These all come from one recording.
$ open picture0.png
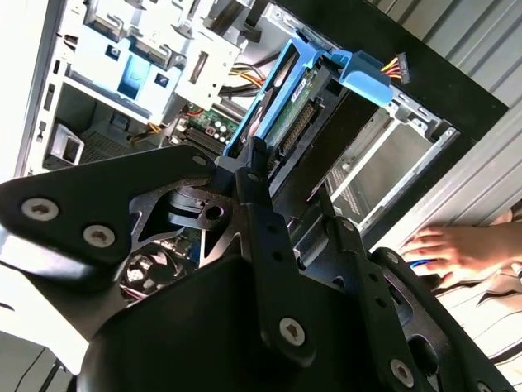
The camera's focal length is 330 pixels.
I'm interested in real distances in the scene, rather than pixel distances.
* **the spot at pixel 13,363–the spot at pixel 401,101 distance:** 164.0 cm
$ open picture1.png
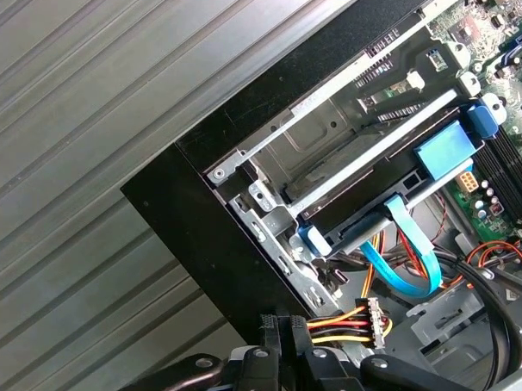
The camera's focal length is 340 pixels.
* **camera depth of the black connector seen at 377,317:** 16.6 cm
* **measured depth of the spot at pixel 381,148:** 18.0 cm
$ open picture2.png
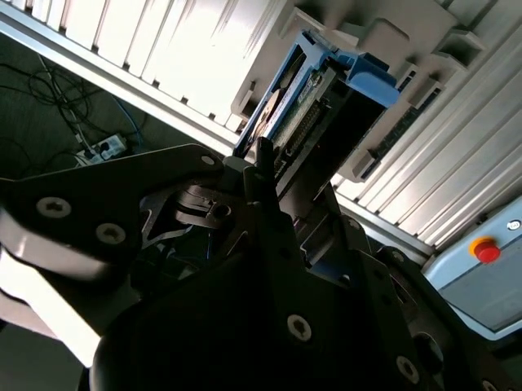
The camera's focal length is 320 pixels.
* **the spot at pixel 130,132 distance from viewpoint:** 134.5 cm
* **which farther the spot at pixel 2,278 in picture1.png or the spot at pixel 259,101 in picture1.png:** The spot at pixel 2,278 in picture1.png
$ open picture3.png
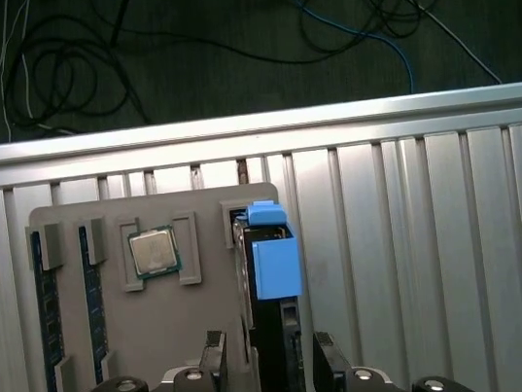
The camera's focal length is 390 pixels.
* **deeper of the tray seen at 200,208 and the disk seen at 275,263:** The tray
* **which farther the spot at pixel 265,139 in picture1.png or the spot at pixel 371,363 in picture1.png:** The spot at pixel 265,139 in picture1.png
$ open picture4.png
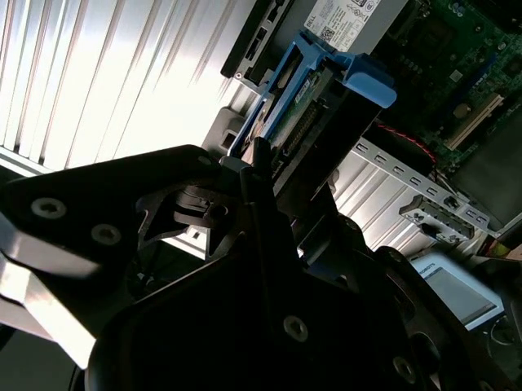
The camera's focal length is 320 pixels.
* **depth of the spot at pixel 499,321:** 175.4 cm
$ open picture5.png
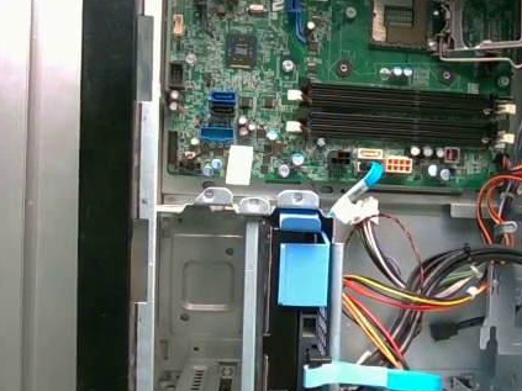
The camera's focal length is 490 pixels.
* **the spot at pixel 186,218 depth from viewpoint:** 35.4 cm
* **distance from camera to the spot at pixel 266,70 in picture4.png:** 27.1 cm
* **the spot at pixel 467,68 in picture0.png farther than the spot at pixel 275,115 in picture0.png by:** 25.5 cm
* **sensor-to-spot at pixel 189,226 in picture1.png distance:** 16.4 cm
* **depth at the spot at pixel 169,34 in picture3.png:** 116.0 cm
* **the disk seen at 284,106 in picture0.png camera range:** 16.2 cm
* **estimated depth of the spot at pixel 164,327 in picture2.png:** 6.1 cm
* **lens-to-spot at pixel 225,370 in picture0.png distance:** 6.0 cm
